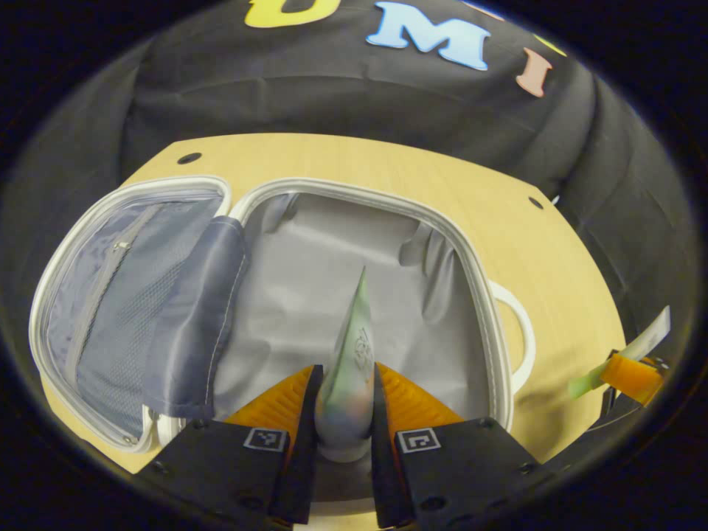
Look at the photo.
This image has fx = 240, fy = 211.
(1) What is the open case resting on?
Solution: A light wood-coloured tabletop.
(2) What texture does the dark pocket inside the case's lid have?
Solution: A fine mesh.
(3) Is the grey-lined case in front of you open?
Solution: Yes, it's open.
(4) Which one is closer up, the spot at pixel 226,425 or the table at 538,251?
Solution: The spot at pixel 226,425 is closest.
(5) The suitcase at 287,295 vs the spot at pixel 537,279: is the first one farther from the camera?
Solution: No.
